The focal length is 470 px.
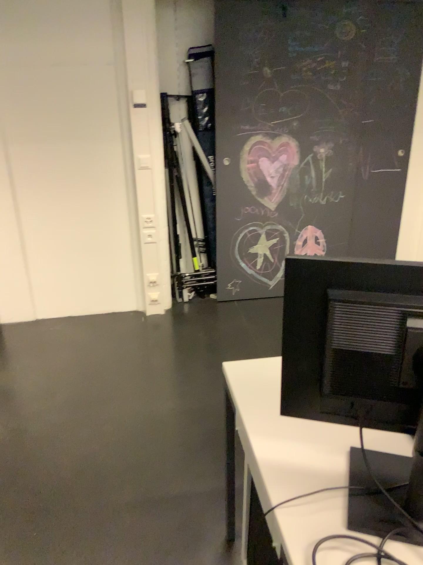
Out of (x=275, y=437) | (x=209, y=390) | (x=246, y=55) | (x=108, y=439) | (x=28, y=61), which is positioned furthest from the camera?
(x=246, y=55)

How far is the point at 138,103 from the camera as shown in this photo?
2.93 meters

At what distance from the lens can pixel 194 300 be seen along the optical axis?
361 centimetres

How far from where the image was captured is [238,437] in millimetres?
1243

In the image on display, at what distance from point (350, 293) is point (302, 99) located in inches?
104

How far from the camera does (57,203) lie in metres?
3.12

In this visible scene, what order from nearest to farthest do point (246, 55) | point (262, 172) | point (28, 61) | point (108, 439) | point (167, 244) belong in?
point (108, 439), point (28, 61), point (246, 55), point (262, 172), point (167, 244)

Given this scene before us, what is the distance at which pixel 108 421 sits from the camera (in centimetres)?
231

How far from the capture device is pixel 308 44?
303 centimetres

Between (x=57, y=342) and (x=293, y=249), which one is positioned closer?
(x=57, y=342)

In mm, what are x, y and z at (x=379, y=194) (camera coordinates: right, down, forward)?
(1263, -615, 3512)

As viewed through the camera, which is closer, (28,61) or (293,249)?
(28,61)

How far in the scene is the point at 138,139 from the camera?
3.00 metres

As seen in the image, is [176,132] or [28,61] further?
[176,132]

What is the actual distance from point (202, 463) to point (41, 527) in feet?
2.20

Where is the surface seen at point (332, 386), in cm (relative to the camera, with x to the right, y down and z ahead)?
(24, 22, 92)

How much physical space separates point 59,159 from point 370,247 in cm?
237

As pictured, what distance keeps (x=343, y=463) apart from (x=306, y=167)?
8.52ft

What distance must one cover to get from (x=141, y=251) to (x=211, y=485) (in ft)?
5.77

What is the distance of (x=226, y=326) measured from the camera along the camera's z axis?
126 inches

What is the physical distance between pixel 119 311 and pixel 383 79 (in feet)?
8.11

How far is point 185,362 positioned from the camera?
2.81 meters

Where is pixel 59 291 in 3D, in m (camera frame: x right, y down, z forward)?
(-1.08, 0.11, 3.35)
